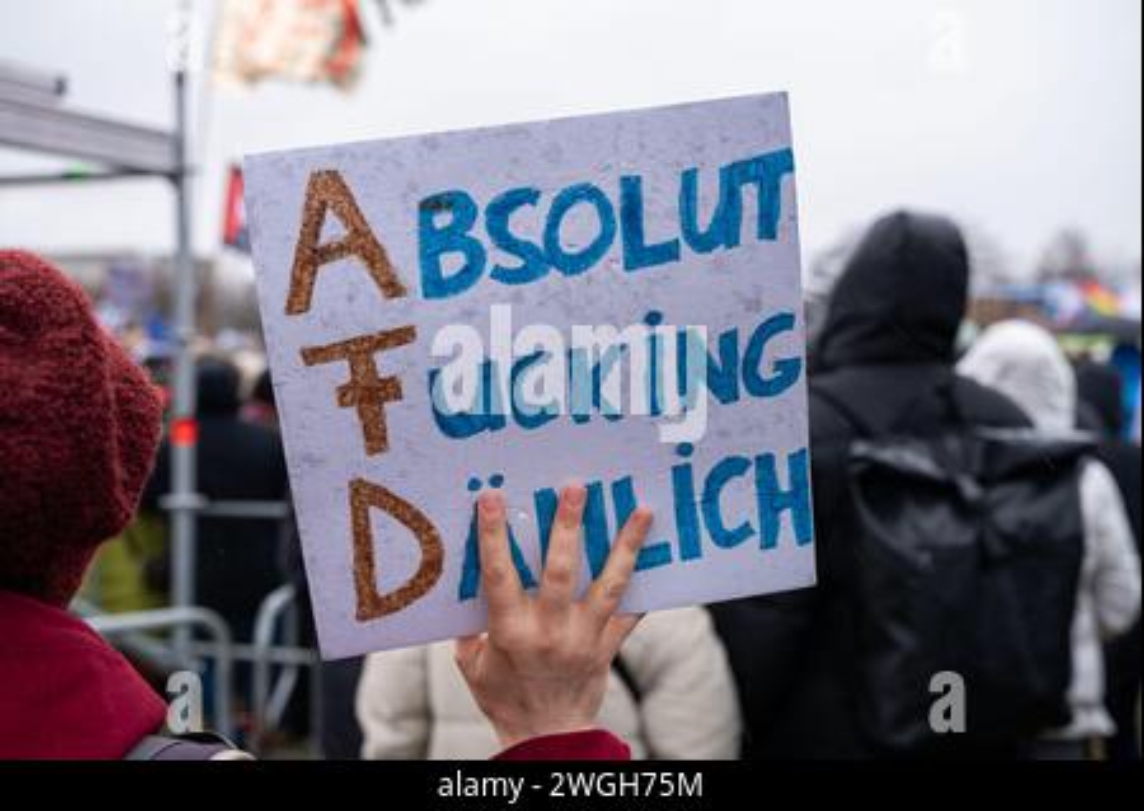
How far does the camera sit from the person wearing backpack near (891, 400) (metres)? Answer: 3.181m
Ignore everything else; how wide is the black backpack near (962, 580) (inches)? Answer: 12.9in
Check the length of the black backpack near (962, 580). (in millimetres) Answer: 527mm
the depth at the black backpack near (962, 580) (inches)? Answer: 119.6in
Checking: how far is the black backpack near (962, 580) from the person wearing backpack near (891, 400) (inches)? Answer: 11.9in
